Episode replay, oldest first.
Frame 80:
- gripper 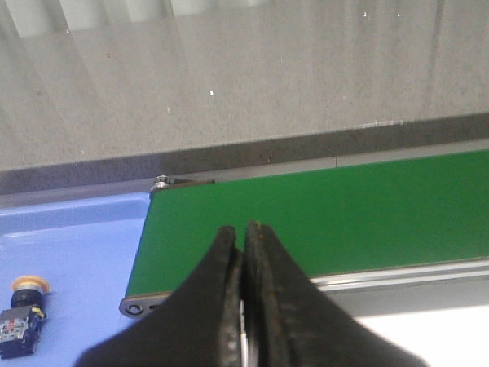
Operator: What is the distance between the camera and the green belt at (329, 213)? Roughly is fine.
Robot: Roughly 41 cm.
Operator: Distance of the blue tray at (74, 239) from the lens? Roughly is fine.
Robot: Roughly 54 cm.
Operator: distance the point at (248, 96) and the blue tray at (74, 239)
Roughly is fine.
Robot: Roughly 31 cm.
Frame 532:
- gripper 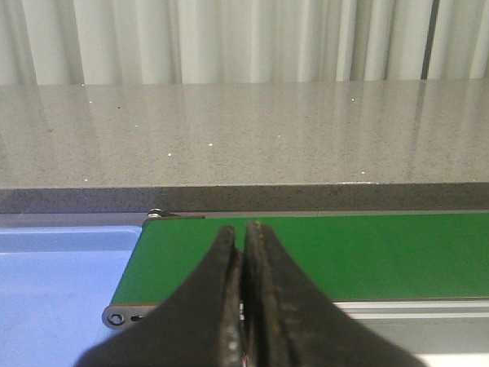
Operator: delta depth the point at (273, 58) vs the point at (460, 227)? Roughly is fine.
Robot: Roughly 62 cm.
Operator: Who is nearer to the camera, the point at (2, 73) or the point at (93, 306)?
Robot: The point at (93, 306).
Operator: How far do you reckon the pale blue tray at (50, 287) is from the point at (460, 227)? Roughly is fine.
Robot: Roughly 51 cm.
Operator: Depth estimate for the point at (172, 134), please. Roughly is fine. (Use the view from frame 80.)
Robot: Roughly 54 cm.
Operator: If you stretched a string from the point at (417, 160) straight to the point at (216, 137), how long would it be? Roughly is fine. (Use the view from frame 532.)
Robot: Roughly 34 cm.
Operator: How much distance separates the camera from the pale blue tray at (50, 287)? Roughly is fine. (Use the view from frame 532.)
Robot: Roughly 52 cm.
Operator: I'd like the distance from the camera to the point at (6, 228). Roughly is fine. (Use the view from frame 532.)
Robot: Roughly 59 cm.
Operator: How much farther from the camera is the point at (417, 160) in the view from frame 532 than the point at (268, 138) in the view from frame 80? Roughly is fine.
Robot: 11 cm.
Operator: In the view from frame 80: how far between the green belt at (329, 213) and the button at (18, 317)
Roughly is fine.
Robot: Roughly 34 cm.
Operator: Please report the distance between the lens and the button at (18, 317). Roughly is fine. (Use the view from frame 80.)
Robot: Roughly 42 cm.
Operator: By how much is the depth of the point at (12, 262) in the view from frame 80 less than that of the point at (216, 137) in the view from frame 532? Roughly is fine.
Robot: 21 cm.
